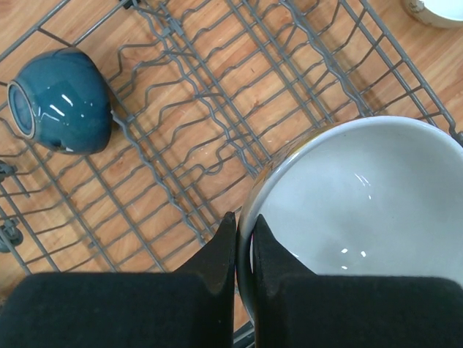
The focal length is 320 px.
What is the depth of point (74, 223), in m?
0.432
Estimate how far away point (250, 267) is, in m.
0.083
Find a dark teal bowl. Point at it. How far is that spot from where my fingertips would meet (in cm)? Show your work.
Where the fingertips would meet: pixel (245, 218), depth ≈ 14.9 cm
Dark teal bowl: pixel (57, 91), depth ≈ 31.5 cm
Ahead = object depth − fingertip depth = 31.5 − 14.9 = 16.6 cm
Right of the fingertips ≈ -19.0 cm
Down from the fingertips ≈ -10.6 cm
Straight-line distance = √(ahead² + right² + down²) = √(16.6² + (-19.0)² + (-10.6)²) = 27.4 cm
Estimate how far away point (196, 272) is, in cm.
7.9
